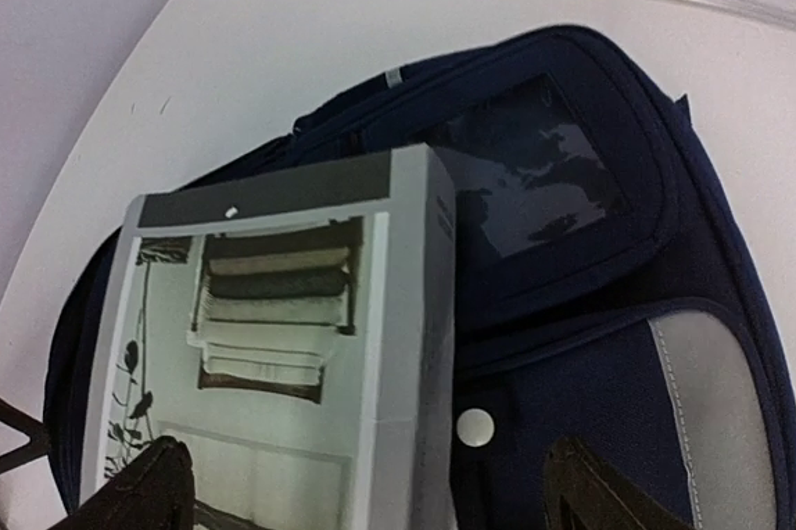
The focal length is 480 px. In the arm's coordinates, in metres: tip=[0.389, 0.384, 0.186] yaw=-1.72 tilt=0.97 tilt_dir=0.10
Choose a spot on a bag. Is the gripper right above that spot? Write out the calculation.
Bag: at (609, 308)
Spot straight below the gripper: (439, 456)
Gap right in the image ~ 0.062 m
Gap up in the image ~ 0.048 m
Image right, in the arm's axes = (cos(yaw), sin(yaw)) = (cos(-1.72), sin(-1.72)) = (-0.149, -0.989)
Image up, in the arm's axes = (-sin(yaw), cos(yaw)) = (0.989, -0.149)
Move = gap right * image right + gap up * image up = 0.062 * (-0.149, -0.989) + 0.048 * (0.989, -0.149) = (0.038, -0.068) m
Target = tip + move = (0.389, 0.384) + (0.038, -0.068) = (0.427, 0.316) m
Distance to move = sqrt(0.038**2 + (-0.068)**2) = 0.078 m
Lined up (within 0.02 m)? 0.078 >= 0.02, so no
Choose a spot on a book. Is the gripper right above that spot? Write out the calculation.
Book: at (291, 335)
Spot straight below the gripper: (439, 456)
Gap right in the image ~ -0.047 m
Gap up in the image ~ 0.041 m
Image right, in the arm's axes = (cos(yaw), sin(yaw)) = (cos(-1.72), sin(-1.72)) = (-0.149, -0.989)
Image up, in the arm's axes = (-sin(yaw), cos(yaw)) = (0.989, -0.149)
Move = gap right * image right + gap up * image up = -0.047 * (-0.149, -0.989) + 0.041 * (0.989, -0.149) = (0.048, 0.040) m
Target = tip + move = (0.389, 0.384) + (0.048, 0.040) = (0.437, 0.424) m
Distance to move = sqrt(0.048**2 + 0.040**2) = 0.062 m
Lined up (within 0.02 m)? 0.062 >= 0.02, so no
